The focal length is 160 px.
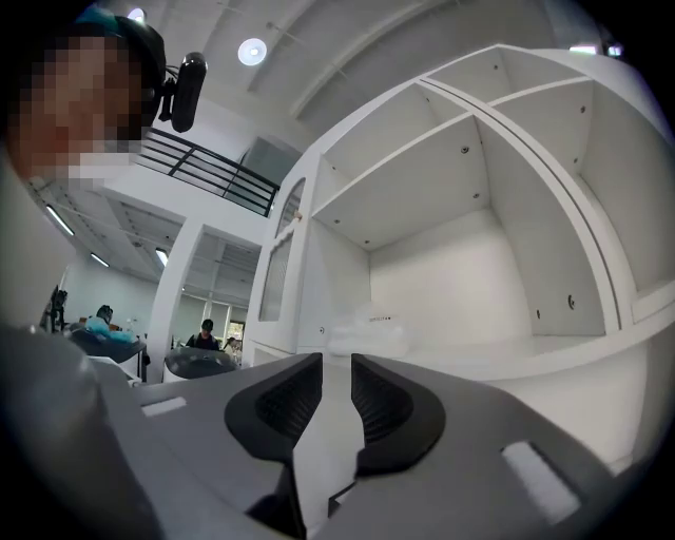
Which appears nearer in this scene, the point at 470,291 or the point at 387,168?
the point at 387,168

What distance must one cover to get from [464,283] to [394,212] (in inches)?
9.14

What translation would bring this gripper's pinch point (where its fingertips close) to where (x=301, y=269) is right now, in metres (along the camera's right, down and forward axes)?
(-0.072, -0.055, 0.224)

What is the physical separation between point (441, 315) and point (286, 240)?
0.459 metres

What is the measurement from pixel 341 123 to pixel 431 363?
214.7 centimetres

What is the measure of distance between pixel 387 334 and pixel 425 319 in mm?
237

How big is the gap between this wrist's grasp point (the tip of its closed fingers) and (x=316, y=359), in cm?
1.3

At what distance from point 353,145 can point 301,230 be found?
386 mm

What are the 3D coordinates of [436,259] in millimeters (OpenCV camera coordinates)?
(248, -27, 369)

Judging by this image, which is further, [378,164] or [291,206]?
[291,206]

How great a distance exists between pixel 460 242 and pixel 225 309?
714.1 cm

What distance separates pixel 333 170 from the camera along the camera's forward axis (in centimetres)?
54.1

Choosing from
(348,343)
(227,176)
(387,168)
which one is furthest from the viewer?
(227,176)

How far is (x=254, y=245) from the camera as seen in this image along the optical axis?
75.80 inches

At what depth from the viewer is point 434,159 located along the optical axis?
0.229 m

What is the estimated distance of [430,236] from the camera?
0.395m

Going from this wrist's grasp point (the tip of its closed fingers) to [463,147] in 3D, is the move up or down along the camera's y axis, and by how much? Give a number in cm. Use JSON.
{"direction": "up", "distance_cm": 26.8}

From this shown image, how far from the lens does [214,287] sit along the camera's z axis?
3.937m

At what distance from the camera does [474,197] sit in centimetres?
28.4

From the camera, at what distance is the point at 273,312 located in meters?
0.372

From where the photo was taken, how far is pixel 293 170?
7.000ft

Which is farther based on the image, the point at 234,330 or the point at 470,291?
the point at 234,330

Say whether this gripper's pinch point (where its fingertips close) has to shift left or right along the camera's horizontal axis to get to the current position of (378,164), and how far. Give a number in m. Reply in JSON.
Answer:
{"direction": "right", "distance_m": 0.081}

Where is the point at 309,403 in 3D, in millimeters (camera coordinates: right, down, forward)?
(-18, 83, 82)

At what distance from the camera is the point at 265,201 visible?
237.5cm

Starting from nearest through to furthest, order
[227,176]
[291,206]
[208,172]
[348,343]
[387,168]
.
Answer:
1. [348,343]
2. [387,168]
3. [291,206]
4. [208,172]
5. [227,176]

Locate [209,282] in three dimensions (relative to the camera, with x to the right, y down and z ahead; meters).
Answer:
(-3.442, 0.311, 3.566)
